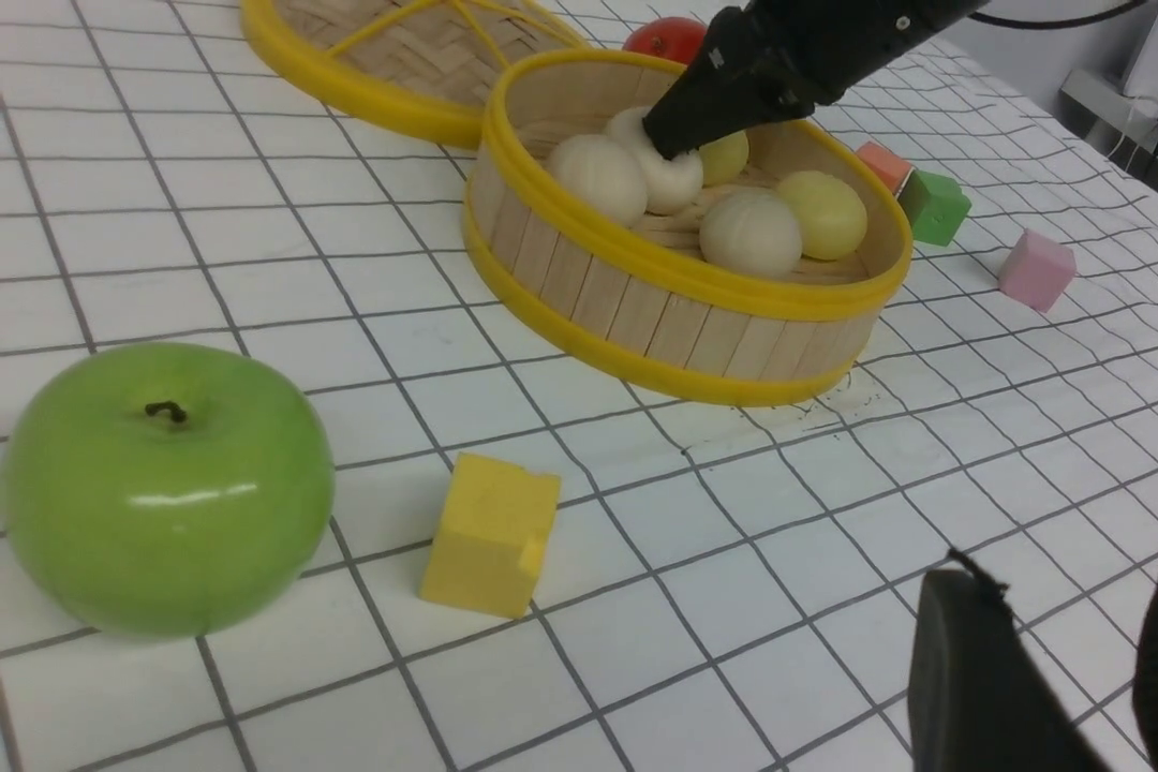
Which side of the green cube located at (936, 205) do I nudge, right or left, so it ends up closer to the middle of the image? Right
If the yellow cube located at (484, 569) slides right in the image, does the sideways gap between it and the green cube located at (936, 205) get smaller? Yes
If the yellow cube located at (484, 569) and the red fruit located at (669, 39) traded places, would the yellow cube located at (484, 569) end up to the right or left of the red fruit located at (669, 39)? Right
Flicking between left and right images of a stereo camera here, which would appear to jump more: the yellow cube located at (484, 569) or the green cube located at (936, 205)? The yellow cube
